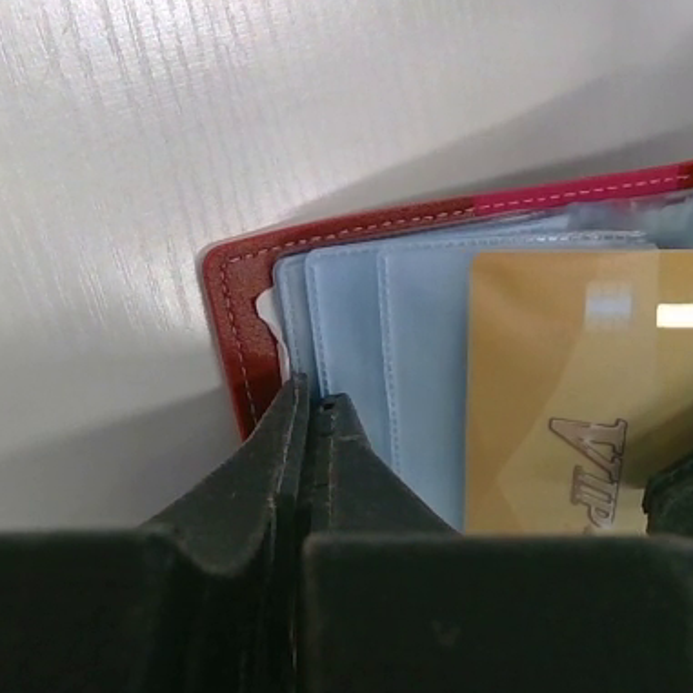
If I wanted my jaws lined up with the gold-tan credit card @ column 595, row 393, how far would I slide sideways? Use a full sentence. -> To be in line with the gold-tan credit card @ column 595, row 393, the fingertips should slide 54 millimeters right.
